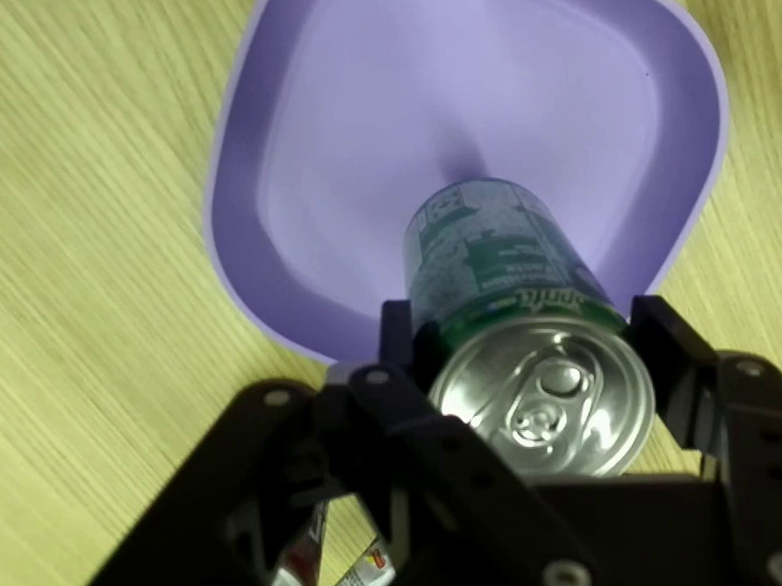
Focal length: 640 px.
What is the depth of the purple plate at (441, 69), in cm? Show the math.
True size: about 19.1 cm
Opposite edges: (213, 158), (721, 158)
Size in the image = 721 - 213 = 508 px
Depth = focal length * true size / size in the image = 640 * 19.1 / 508 = 24.1 cm
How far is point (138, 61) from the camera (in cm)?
25.6
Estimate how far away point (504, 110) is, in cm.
26.3
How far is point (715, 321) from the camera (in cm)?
30.6
